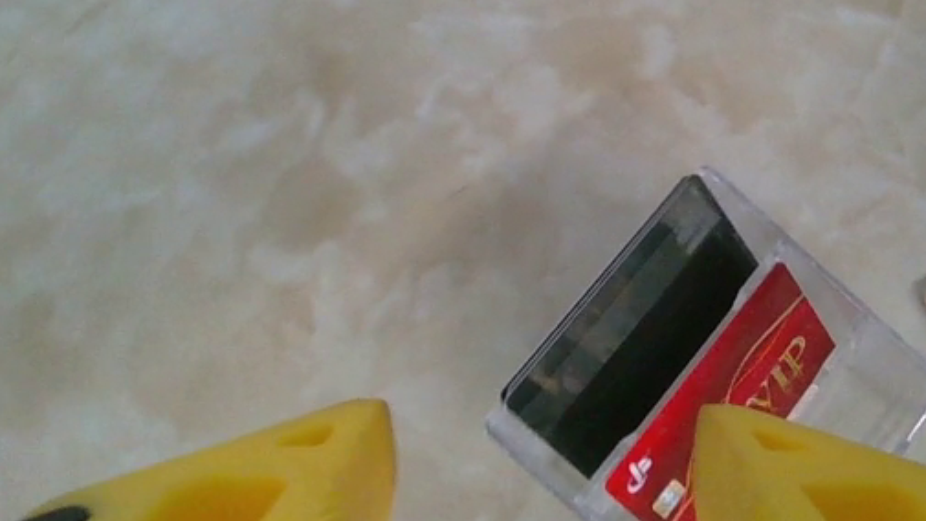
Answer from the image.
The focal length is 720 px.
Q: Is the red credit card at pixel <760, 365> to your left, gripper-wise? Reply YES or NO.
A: NO
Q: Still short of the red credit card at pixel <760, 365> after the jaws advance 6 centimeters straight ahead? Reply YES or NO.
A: YES
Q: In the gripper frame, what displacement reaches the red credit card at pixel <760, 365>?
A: right: 6.7 centimeters / down: 7.9 centimeters / forward: 10.5 centimeters
